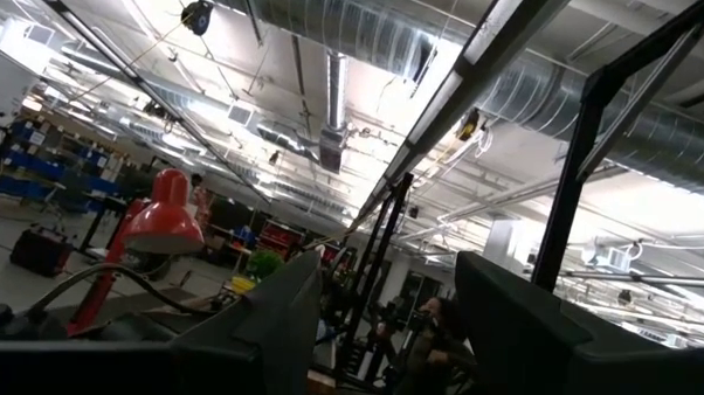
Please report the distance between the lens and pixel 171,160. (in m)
around 5.980 metres

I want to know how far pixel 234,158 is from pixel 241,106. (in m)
around 0.972 metres

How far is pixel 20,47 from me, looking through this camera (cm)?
around 497.4 centimetres

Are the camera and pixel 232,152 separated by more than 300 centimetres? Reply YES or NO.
YES

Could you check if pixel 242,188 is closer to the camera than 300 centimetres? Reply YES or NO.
NO

